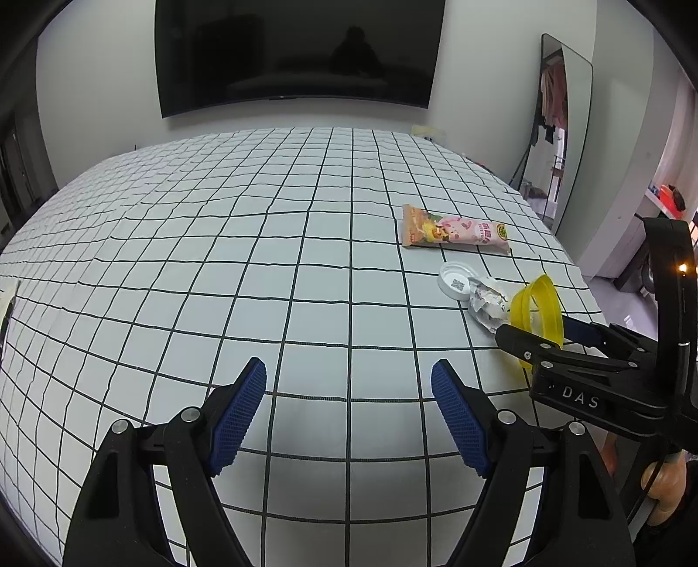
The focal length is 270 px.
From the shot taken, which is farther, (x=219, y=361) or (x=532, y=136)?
(x=532, y=136)

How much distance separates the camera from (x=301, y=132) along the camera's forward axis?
1.645 feet

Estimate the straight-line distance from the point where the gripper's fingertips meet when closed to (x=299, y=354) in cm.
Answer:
5.5

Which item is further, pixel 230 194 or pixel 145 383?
pixel 230 194

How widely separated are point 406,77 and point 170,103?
1208 millimetres

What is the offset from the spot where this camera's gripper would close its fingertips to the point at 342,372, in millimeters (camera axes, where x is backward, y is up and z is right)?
(-38, -17, -4)

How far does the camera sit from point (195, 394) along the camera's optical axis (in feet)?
0.478

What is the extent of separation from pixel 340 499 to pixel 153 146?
32.73 inches

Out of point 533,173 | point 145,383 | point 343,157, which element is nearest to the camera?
point 145,383

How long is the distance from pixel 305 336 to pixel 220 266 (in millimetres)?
108

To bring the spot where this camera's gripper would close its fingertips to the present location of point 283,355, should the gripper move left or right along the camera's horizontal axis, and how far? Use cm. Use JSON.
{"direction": "left", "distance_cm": 4.4}

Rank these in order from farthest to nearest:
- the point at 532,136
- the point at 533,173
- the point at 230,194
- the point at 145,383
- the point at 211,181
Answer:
the point at 533,173 → the point at 532,136 → the point at 211,181 → the point at 230,194 → the point at 145,383

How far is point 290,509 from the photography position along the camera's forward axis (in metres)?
0.108

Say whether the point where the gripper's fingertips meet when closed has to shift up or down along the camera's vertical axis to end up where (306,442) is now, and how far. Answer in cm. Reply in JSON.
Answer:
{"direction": "down", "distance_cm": 5.2}

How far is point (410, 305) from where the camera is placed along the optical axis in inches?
8.23

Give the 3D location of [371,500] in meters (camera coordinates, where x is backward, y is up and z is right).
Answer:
(-0.115, -0.115, 0.012)

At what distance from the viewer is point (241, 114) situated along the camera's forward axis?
1.076 metres

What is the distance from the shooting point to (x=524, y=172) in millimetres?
1122

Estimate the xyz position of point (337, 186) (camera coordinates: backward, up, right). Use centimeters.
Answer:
(-33.3, 13.9, -1.6)

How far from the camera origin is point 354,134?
506mm

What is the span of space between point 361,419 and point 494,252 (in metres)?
0.230

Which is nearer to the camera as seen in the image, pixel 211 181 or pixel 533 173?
pixel 211 181

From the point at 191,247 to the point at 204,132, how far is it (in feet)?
4.503

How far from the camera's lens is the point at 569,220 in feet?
4.009

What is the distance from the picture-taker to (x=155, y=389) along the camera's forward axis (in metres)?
0.142

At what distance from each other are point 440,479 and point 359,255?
193 mm

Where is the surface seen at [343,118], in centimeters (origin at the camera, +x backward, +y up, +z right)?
(-113.2, 86.1, -3.2)
